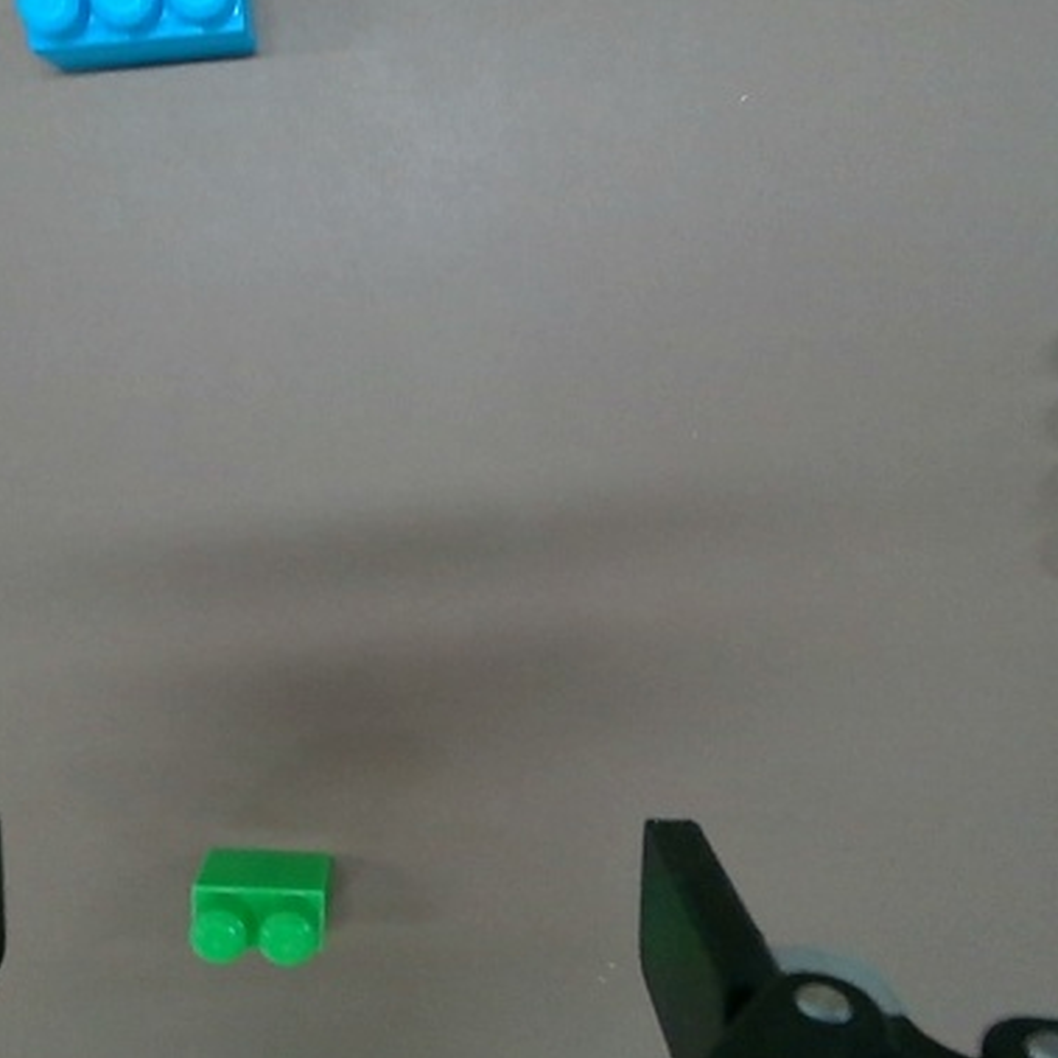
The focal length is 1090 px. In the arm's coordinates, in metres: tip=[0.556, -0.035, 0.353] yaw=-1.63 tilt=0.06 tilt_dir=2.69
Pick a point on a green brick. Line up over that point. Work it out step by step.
Green brick: at (261, 905)
Going straight down, the gripper lands at: (390, 454)
Gap right in the image ≈ -0.063 m
Gap up in the image ≈ -0.206 m
Image right, in the arm's axes = (cos(yaw), sin(yaw)) = (cos(-1.63), sin(-1.63)) = (-0.059, -0.998)
Image up, in the arm's axes = (-sin(yaw), cos(yaw)) = (0.998, -0.059)
Move = gap right · image right + gap up · image up = -0.063 · (-0.059, -0.998) + (-0.206) · (0.998, -0.059) = (-0.202, 0.075) m
Goal = tip + move = (0.556, -0.035) + (-0.202, 0.075) = (0.354, 0.040) m
Distance to move = √((-0.202)² + 0.075²) = 0.215 m
Lined up already (within 0.02 m)? 0.215 ≥ 0.02, so no
